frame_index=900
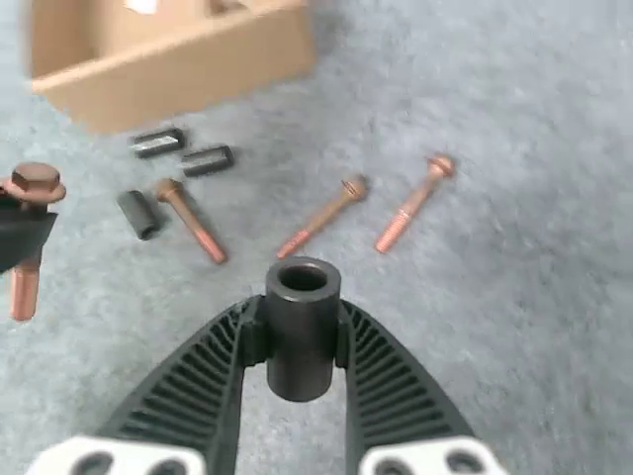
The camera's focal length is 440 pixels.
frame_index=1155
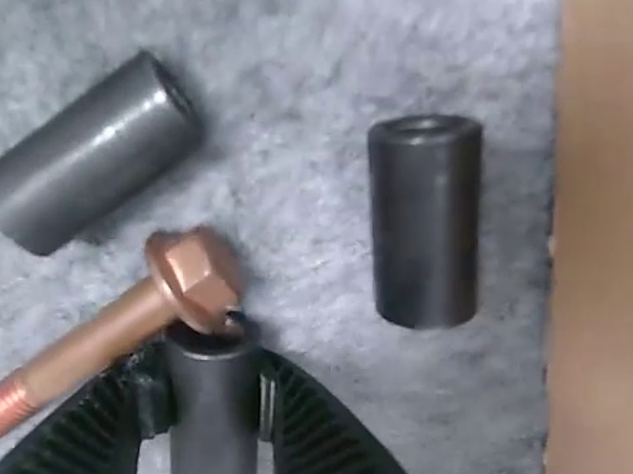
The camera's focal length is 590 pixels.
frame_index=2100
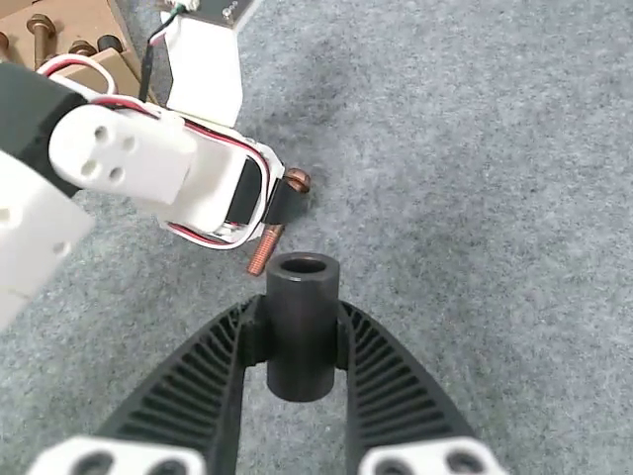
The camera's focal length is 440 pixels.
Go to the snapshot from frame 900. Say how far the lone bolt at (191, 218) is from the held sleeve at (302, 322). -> approx. 221 mm
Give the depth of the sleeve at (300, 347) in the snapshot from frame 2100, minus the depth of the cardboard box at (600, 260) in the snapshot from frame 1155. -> 22 mm
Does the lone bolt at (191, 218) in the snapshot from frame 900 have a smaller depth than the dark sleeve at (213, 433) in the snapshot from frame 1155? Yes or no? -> no
